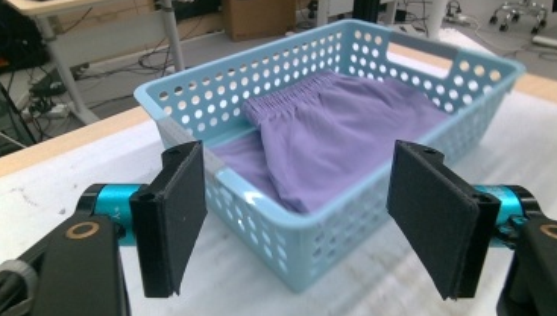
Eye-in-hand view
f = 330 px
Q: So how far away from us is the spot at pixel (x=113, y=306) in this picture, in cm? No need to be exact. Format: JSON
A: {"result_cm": 5}
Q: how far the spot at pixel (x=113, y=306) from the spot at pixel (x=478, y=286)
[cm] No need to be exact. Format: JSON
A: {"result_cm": 25}
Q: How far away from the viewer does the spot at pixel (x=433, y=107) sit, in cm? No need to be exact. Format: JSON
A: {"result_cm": 37}
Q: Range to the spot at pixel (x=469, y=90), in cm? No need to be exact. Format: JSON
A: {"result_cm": 34}
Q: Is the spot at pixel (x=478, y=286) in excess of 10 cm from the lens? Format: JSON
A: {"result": true}
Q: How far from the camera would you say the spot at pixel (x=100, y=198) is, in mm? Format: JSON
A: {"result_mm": 80}
